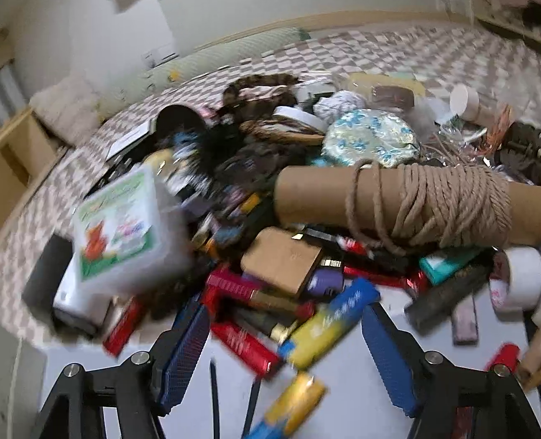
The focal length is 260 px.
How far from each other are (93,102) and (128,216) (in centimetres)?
106.1

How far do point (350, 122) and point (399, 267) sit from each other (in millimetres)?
153

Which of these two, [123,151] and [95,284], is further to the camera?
[123,151]

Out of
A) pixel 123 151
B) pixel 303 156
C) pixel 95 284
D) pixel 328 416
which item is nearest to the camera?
pixel 328 416

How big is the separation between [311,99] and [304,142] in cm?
14.6

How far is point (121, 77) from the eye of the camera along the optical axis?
35.99 inches

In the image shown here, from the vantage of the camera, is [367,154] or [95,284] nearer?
[95,284]

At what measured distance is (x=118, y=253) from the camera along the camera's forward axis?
173mm

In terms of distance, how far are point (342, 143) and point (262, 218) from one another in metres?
0.104

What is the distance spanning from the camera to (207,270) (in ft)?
0.686

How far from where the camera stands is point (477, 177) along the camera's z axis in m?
0.119

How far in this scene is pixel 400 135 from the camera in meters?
0.210

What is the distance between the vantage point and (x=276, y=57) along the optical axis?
71.9 centimetres

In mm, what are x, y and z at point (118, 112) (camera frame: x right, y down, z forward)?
(-650, -467, 895)

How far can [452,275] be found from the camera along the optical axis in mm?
140

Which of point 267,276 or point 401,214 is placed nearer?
point 401,214

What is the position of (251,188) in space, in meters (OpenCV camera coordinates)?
(-0.016, -0.026, 0.215)

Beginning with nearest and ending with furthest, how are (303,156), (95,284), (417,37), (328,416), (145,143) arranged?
(328,416)
(95,284)
(303,156)
(145,143)
(417,37)

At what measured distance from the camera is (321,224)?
17.8 cm

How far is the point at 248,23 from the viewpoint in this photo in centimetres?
82.5

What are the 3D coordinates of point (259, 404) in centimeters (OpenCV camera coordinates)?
(-0.9, 12.1, 13.8)

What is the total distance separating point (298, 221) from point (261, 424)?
0.140 m

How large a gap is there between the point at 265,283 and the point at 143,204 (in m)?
0.113
